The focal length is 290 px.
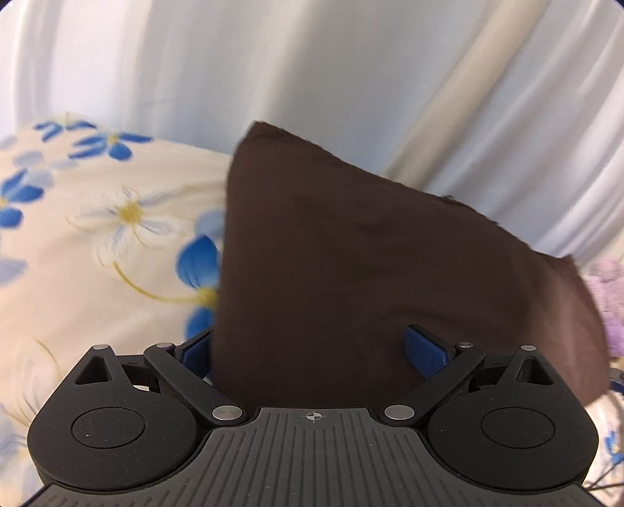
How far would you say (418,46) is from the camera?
26.1 centimetres

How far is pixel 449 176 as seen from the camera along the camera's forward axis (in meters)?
0.414

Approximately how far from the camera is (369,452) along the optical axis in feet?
0.158

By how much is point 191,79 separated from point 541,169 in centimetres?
58.2

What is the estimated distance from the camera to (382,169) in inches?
15.70

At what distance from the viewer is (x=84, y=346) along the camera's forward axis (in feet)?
0.381

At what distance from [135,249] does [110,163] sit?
0.126 meters

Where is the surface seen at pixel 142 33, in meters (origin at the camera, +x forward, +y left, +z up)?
(0.220, 0.196, 0.258)

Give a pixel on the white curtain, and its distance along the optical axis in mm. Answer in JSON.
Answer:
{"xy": [312, 58], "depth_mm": 275}

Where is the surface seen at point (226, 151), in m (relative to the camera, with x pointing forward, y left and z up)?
(0.352, 0.110, 0.136)

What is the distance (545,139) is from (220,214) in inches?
20.49

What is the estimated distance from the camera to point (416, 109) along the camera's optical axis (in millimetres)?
328

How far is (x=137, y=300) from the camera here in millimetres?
152

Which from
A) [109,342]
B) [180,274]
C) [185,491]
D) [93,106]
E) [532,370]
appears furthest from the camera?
[93,106]

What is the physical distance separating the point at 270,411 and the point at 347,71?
345mm

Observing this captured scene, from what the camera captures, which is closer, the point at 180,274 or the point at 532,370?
the point at 532,370

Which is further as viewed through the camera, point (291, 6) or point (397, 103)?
point (397, 103)

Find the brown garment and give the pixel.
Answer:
(370,280)

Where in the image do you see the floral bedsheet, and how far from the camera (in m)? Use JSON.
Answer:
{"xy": [117, 249], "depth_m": 0.172}

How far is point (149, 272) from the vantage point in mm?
171
